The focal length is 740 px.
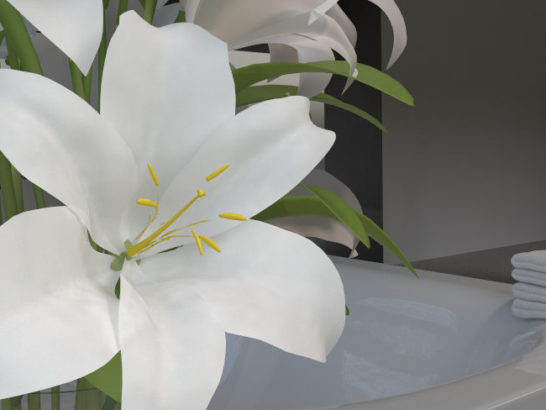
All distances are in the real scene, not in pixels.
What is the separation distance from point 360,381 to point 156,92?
1791 mm

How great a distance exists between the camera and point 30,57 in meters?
0.41

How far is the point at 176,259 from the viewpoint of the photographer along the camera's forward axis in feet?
1.32

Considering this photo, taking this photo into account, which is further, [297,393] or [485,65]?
[485,65]

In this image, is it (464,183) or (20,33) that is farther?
(464,183)

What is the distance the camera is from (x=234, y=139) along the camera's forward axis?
0.38 metres

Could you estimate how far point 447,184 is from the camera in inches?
225

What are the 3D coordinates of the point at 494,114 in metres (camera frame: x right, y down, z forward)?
(1.83, -0.75, 6.02)

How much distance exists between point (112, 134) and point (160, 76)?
5cm

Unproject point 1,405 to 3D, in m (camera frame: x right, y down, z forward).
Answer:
(-0.16, 0.12, 0.46)

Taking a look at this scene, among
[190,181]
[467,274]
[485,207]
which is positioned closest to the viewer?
[190,181]

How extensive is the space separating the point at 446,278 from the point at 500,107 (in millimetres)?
4363

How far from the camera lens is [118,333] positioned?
32 cm

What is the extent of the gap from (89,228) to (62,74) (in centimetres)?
27

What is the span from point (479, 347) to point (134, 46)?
1572 millimetres

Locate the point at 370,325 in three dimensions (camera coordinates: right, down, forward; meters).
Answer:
(0.27, 0.34, 2.10)

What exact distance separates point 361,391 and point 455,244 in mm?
3951

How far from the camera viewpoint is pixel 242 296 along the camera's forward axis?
36 cm

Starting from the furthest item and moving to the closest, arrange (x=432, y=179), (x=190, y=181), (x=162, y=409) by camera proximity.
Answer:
1. (x=432, y=179)
2. (x=190, y=181)
3. (x=162, y=409)

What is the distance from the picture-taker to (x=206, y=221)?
36 centimetres

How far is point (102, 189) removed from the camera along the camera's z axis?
1.20 feet

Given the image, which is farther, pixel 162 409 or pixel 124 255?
pixel 124 255

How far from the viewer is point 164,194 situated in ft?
1.28
